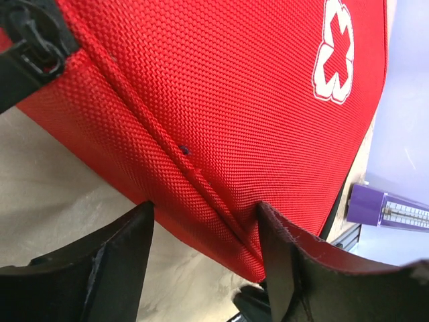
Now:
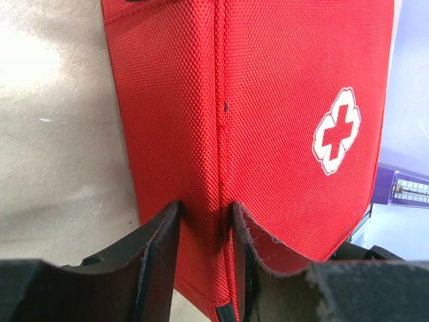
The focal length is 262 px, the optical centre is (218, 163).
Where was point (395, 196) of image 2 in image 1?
[384, 218]
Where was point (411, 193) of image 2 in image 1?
[400, 215]
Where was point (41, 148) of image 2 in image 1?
hidden
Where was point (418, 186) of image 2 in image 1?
[406, 208]
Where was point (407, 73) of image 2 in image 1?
[395, 105]
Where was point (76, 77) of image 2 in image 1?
hidden
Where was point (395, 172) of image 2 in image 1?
[384, 194]
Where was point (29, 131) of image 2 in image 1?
hidden
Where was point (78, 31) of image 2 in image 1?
out of view
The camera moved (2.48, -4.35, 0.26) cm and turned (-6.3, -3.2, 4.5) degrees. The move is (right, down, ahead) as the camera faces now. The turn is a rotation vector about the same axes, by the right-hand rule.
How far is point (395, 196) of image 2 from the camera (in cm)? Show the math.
Match in image 1: (384, 218)
Lens distortion: small
With the camera's turn undone = (384, 218) rotated by (6.3, 3.2, -4.5) degrees = (405, 176)
Disparity in y = 176 - 196 = -20 px
Pixels from centre = 176 - 163 = 13 px
Depth = (focal length * move down - pixels from centre * move ahead) / disparity = (262 * (-4.35) - 13 * 0.26) / (-20) = (-1139.7 - 3.38) / (-20) = -1143.08 / (-20) = 57.2 cm
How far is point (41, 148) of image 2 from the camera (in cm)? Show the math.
Match in image 1: hidden, so can't triangulate
Estimated depth ~ 14.4 cm
